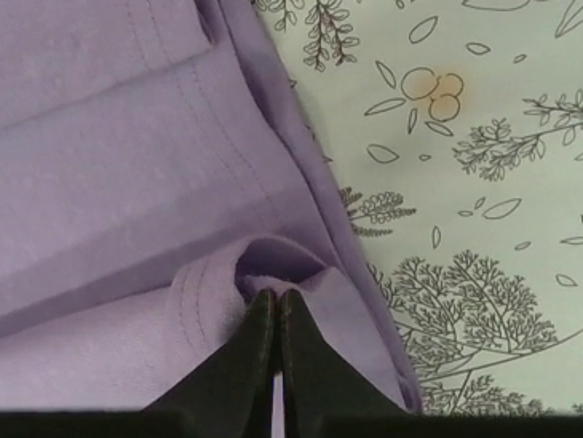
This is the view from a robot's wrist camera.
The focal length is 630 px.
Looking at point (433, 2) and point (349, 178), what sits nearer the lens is point (433, 2).
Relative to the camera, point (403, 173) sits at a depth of 182 millimetres.
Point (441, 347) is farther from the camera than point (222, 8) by 42 millimetres.
